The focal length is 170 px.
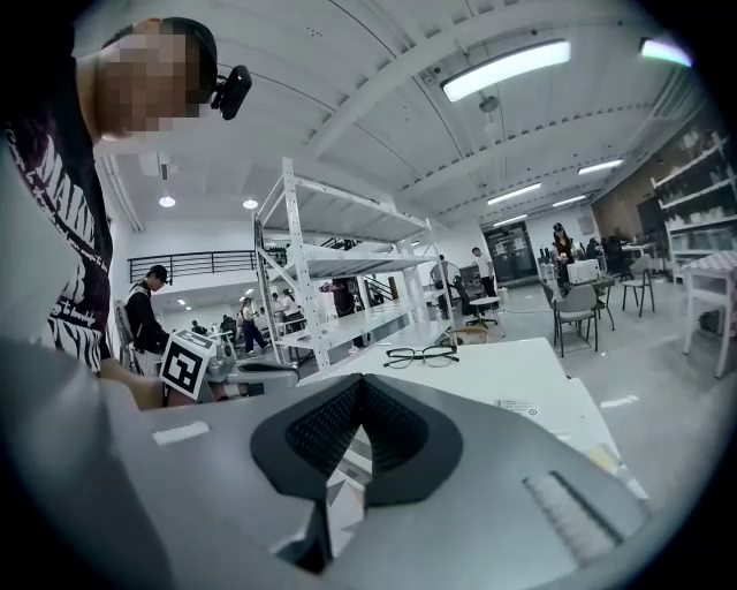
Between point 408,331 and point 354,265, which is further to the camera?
point 408,331

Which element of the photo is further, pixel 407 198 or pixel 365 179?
pixel 407 198

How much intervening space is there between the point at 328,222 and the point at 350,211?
0.24 m

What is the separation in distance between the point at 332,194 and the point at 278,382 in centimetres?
104.9

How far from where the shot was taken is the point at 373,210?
1347mm

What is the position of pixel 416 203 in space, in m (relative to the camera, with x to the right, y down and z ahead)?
(1.028, -1.853, 3.411)

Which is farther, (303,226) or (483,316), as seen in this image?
(483,316)

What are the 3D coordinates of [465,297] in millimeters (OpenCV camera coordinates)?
(1890, 147, 3101)

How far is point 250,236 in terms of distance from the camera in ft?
18.51

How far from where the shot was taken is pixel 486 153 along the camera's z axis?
1953 mm

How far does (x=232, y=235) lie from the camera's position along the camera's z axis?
16.811 ft

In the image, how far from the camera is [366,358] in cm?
40.3

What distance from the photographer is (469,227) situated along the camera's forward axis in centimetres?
438.8

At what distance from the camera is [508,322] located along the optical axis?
8.976 feet

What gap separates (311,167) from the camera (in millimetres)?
1635

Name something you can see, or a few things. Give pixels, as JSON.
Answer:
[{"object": "glasses", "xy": [424, 355]}]

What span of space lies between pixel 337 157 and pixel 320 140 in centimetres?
49.7

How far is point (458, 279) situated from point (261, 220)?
130.27 inches
